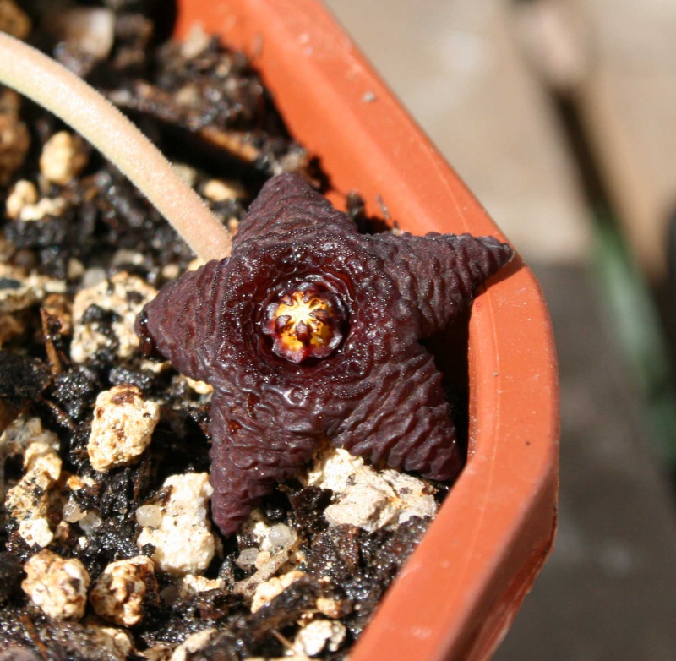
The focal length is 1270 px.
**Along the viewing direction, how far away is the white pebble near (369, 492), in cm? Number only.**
13

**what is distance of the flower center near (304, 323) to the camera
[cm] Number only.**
13

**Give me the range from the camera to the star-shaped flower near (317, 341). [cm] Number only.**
13

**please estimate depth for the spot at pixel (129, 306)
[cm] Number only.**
15

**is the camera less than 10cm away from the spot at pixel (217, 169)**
No.

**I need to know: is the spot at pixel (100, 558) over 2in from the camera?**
Yes.

